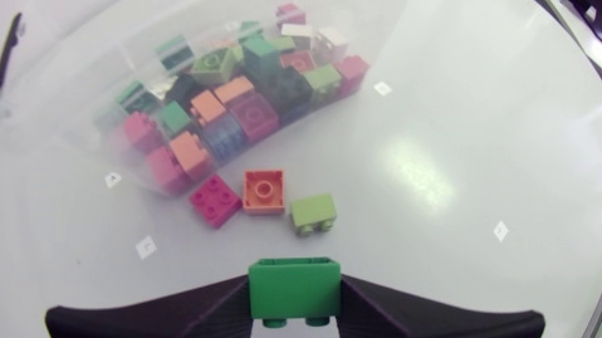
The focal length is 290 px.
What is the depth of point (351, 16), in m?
0.146
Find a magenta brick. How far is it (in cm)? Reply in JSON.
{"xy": [254, 113], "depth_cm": 20.1}
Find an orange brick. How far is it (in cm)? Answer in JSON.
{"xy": [263, 181], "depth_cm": 22.2}
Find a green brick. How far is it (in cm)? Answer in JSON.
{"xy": [313, 211], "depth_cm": 20.6}
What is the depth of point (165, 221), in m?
0.234
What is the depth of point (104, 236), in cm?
22.9
